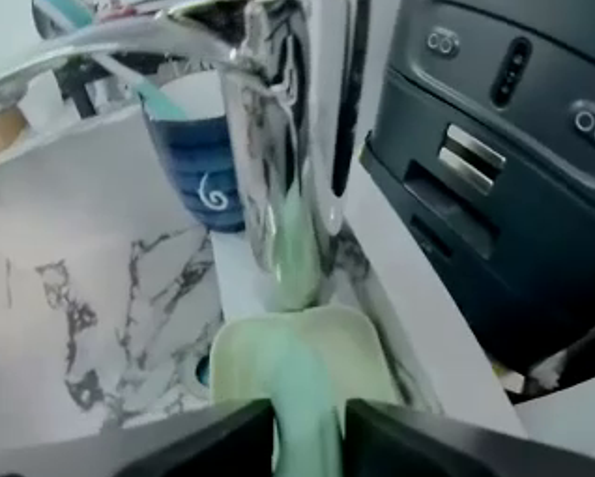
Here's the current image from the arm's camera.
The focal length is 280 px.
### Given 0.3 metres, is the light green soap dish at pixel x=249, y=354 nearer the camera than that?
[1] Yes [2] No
[1] Yes

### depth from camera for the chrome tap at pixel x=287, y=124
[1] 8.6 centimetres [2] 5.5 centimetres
[1] 8.6 centimetres

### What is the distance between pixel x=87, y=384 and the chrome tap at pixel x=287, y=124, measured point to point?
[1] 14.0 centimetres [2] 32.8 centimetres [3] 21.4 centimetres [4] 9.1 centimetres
[2] 32.8 centimetres

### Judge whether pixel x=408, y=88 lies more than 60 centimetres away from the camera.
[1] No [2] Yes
[1] No

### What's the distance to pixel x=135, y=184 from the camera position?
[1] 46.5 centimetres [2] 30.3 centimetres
[2] 30.3 centimetres

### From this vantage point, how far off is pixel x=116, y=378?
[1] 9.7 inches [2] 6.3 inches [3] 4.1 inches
[1] 9.7 inches

